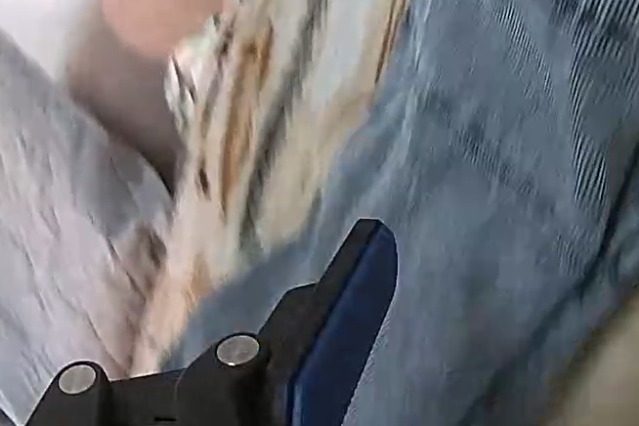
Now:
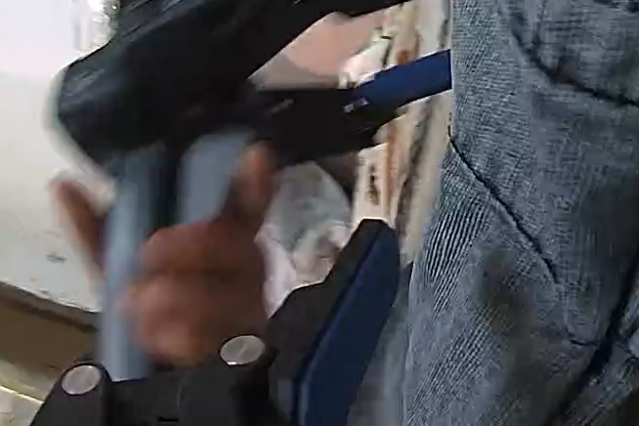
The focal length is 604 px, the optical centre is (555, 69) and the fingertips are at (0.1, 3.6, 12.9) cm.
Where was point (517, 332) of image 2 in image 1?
[500, 270]
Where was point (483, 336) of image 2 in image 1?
[456, 284]
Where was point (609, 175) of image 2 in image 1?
[614, 120]
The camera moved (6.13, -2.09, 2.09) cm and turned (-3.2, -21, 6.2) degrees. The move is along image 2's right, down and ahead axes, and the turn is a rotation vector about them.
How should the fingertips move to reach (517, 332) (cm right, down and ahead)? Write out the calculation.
In image 1: (500, 270)
Lens distortion: large, but it mostly cancels out here
Without the rotation = (500, 270) rotated by (3.2, 21, -6.2) degrees = (746, 233)
Parallax in x = 746 - 517 = 229 px
Pixels from centre = 746 - 555 = 191 px
Depth = (focal length * move right - pixels from centre * move ahead) / parallax = (604 * 6.13 - 191 * 2.09) / 229 = (3702.52 - 399.19) / 229 = 3303.33 / 229 = 14.4 cm
Right of the camera ≈ -1.0 cm
Down from the camera ≈ 6.7 cm
Offset = (right, down, depth) - fingertips = (-1.0, 6.7, 14.4) - (0.1, 3.6, 12.9) = (-1.1, 3.1, 1.5) cm
Between the fingers? no
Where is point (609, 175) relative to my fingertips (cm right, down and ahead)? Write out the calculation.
In image 1: (614, 120)
Lens distortion: small
Without the rotation = (614, 120) rotated by (3.2, 21, -6.2) degrees = (860, 69)
Parallax in x = 860 - 609 = 251 px
Pixels from centre = 860 - 555 = 305 px
Depth = (focal length * move right - pixels from centre * move ahead) / parallax = (604 * 6.13 - 305 * 2.09) / 251 = (3702.52 - 637.45) / 251 = 3065.07 / 251 = 12.2 cm
Right of the camera = (x - centre x) * depth / focal length = (609 - 555) * 12.2 / 604 = 1.1 cm
Down from the camera = (y - centre y) * depth / focal length = (175 - 69) * 12.2 / 604 = 2.1 cm
Offset = (right, down, depth) - fingertips = (1.1, 2.1, 12.2) - (0.1, 3.6, 12.9) = (1.0, -1.5, -0.7) cm
Between the fingers? maybe
